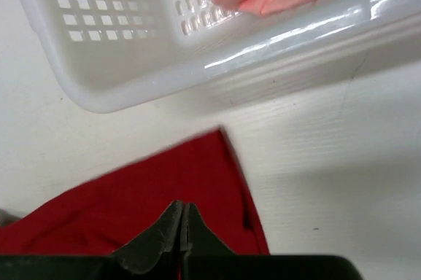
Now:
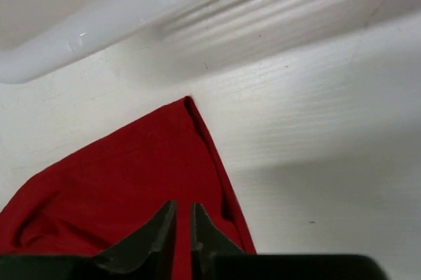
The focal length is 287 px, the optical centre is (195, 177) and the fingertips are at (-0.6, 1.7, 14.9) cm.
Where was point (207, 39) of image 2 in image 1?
[233, 82]
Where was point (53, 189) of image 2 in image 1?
[85, 201]
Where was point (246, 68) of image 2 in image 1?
[262, 105]
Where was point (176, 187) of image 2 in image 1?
[203, 199]
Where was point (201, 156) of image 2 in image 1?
[226, 173]
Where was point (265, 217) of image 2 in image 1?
[279, 225]
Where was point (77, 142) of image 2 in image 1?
[115, 162]
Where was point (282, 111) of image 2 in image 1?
[290, 137]
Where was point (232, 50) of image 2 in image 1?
[252, 91]
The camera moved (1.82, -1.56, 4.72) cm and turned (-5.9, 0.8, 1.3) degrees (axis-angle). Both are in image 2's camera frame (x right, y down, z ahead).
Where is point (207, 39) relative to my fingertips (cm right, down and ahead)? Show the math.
In image 1: (233, 82)
Lens distortion: small
Corrected for the turn = (233, 82) rotated by (5.9, -0.8, -1.3) degrees = (228, 47)
Disparity in x = 228 − 207 = 21 px
Pixels from centre = 228 − 195 = 33 px
Depth = (focal length × move right − pixels from centre × move ahead) ÷ disparity = (287 × 1.82 − 33 × 4.72) ÷ 21 = (522.34 − 155.76) ÷ 21 = 366.58 ÷ 21 = 17.5 cm
Right of the camera ≈ 0.8 cm
Down from the camera ≈ -8.5 cm
From the fingertips = (right, down, depth) − fingertips = (0.8, -8.5, 17.5) − (-0.6, 1.7, 14.9) = (1.4, -10.2, 2.6) cm
Between the fingers? no
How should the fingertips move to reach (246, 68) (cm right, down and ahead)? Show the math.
In image 1: (262, 105)
Lens distortion: small
Corrected for the turn = (262, 105) rotated by (5.9, -0.8, -1.3) degrees = (258, 71)
Disparity in x = 258 − 246 = 12 px
Pixels from centre = 258 − 195 = 63 px
Depth = (focal length × move right − pixels from centre × move ahead) ÷ disparity = (287 × 1.82 − 63 × 4.72) ÷ 12 = (522.34 − 297.36) ÷ 12 = 224.98 ÷ 12 = 18.7 cm
Right of the camera = (x − centre x) × depth ÷ focal length = (246 − 195) × 18.7 ÷ 287 = 3.3 cm
Down from the camera = (y − centre y) × depth ÷ focal length = (68 − 177) × 18.7 ÷ 287 = -7.1 cm
From the fingertips = (right, down, depth) − fingertips = (3.3, -7.1, 18.7) − (-0.6, 1.7, 14.9) = (3.9, -8.8, 3.8) cm
Between the fingers? no
